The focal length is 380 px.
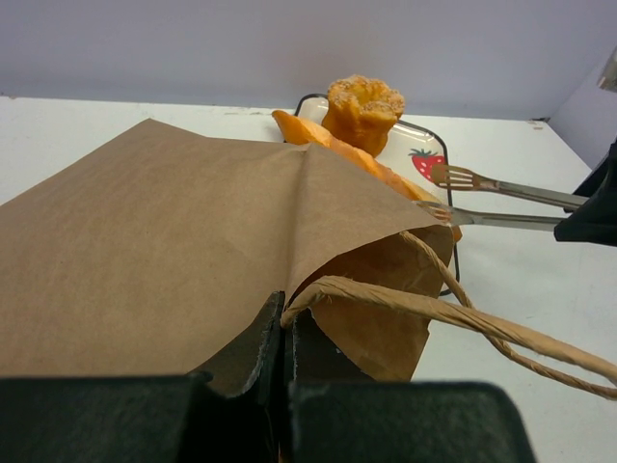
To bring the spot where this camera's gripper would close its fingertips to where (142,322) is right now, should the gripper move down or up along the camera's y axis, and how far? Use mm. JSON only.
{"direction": "down", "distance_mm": 34}

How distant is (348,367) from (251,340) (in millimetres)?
28

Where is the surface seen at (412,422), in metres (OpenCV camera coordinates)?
(0.008, 0.016, 0.031)

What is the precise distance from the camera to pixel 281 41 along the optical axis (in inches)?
22.24

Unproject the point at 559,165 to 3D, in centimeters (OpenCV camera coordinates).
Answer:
(49.3, -13.9, 74.8)

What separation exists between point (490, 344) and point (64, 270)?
43.6 centimetres

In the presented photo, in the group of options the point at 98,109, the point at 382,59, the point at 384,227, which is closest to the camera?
the point at 384,227

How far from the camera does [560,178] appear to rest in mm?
715

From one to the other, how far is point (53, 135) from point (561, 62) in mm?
913

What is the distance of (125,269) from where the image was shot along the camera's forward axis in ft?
0.880

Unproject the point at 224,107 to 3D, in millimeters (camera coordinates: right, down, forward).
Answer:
(-144, -202, 596)

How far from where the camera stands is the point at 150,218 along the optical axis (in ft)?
0.959

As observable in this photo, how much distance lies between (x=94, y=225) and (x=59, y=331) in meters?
0.085

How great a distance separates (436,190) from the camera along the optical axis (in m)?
0.590

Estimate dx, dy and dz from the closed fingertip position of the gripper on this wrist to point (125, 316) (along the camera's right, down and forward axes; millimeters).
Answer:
(-119, 31, 103)

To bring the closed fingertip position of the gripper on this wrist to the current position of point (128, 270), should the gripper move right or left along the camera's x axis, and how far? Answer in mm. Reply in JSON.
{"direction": "left", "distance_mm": 125}

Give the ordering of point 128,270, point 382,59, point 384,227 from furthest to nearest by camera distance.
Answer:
point 382,59
point 128,270
point 384,227

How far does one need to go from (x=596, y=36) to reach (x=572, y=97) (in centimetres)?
14.6

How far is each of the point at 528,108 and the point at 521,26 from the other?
9.30 inches

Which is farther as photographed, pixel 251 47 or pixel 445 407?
pixel 251 47

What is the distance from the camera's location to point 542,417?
39.8 cm

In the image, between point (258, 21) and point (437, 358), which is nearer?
point (437, 358)

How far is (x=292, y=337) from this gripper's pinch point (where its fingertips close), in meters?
0.052

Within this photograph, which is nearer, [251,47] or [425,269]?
[425,269]

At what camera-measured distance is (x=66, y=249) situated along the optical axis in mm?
278

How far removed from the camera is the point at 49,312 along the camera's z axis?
253 millimetres

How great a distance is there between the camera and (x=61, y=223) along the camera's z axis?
0.295 metres
